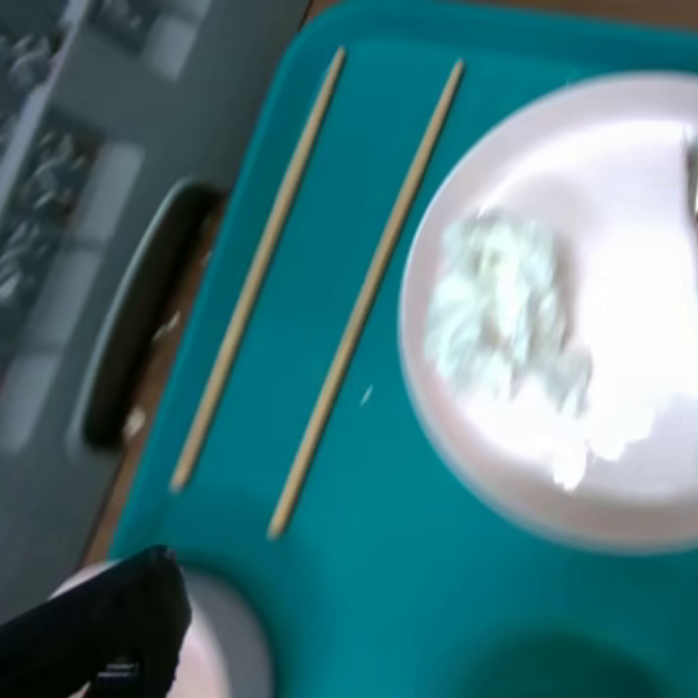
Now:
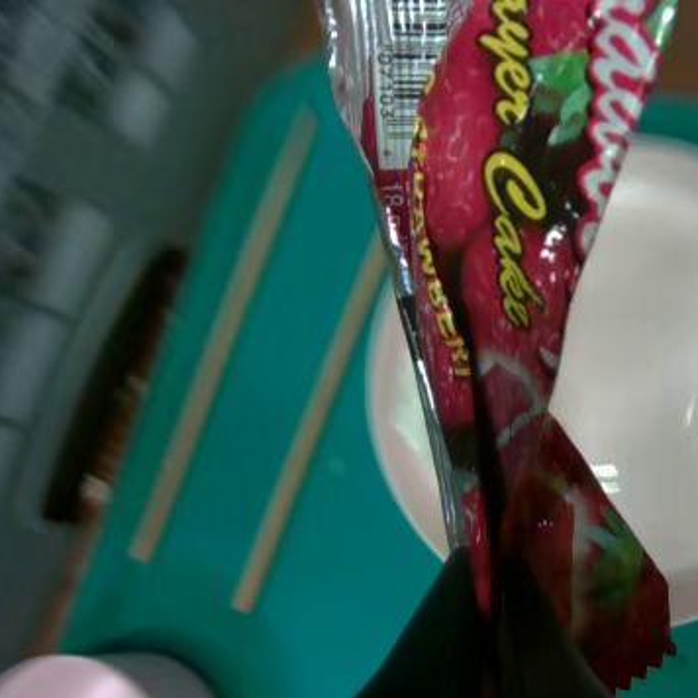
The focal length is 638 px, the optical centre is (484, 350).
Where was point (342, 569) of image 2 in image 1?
[370, 495]
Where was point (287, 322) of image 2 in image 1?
[313, 259]
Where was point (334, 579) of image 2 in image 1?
[363, 505]
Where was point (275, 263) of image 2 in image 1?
[301, 201]
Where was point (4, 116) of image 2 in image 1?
[37, 49]
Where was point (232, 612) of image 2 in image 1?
[266, 537]
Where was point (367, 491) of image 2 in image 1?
[394, 421]
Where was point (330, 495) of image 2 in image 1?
[358, 425]
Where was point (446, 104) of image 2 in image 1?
moved
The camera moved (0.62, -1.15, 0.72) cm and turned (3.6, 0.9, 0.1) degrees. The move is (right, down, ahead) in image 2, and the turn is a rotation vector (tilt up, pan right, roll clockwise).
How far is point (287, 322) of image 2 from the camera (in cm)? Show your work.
Same point in image 1: (313, 259)
Lens distortion: small
Without the rotation = (313, 259) rotated by (-3.6, -0.9, -0.1) degrees = (303, 300)
Disparity in y = 300 − 322 = -22 px
Pixels from centre = 300 − 350 = -50 px
Depth = (focal length × move down − pixels from centre × move ahead) ÷ disparity = (638 × (-1.15) − (-50) × 0.72) ÷ (-22) = (-733.7 − (-36)) ÷ (-22) = -697.7 ÷ (-22) = 31.7 cm
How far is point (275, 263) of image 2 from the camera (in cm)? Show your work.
Same point in image 1: (301, 201)
Lens distortion: small
Without the rotation = (301, 201) rotated by (-3.6, -0.9, -0.1) degrees = (292, 242)
Disparity in y = 242 − 263 = -21 px
Pixels from centre = 242 − 350 = -108 px
Depth = (focal length × move down − pixels from centre × move ahead) ÷ disparity = (638 × (-1.15) − (-108) × 0.72) ÷ (-21) = (-733.7 − (-77.76)) ÷ (-21) = -655.94 ÷ (-21) = 31.2 cm
